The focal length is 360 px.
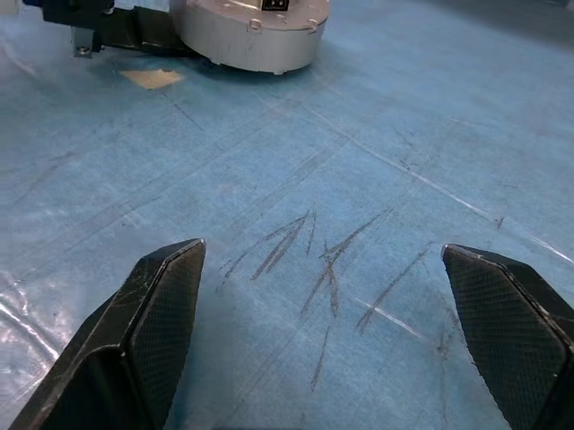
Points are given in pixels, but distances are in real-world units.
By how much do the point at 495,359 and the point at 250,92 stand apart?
0.565 feet

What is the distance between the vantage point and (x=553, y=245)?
0.144m

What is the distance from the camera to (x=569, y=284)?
13.1 centimetres

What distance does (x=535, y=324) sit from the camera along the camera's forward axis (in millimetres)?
66

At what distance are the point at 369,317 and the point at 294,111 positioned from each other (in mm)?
120

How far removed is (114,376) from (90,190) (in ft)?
0.321

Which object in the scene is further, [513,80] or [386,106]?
[513,80]

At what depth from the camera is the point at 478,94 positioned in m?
0.237

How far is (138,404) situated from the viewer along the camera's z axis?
65mm

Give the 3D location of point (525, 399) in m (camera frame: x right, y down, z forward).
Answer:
(0.047, 0.035, 0.067)

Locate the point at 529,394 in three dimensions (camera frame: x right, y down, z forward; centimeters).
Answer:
(4.7, 3.4, 6.6)

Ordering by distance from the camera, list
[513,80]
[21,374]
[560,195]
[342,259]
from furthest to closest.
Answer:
[513,80], [560,195], [342,259], [21,374]

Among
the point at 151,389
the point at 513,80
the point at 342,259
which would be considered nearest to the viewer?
the point at 151,389

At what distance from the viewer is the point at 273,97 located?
0.199 meters

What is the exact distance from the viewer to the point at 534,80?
263mm

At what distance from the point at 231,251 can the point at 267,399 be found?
51 millimetres

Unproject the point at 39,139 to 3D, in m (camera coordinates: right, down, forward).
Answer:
(-0.107, -0.034, 0.154)

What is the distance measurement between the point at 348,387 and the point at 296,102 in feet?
0.490

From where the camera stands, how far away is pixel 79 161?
14.8cm

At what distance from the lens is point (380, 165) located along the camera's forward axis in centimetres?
16.9

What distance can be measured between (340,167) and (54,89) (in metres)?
0.154

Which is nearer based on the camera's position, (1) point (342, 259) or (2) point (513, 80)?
(1) point (342, 259)
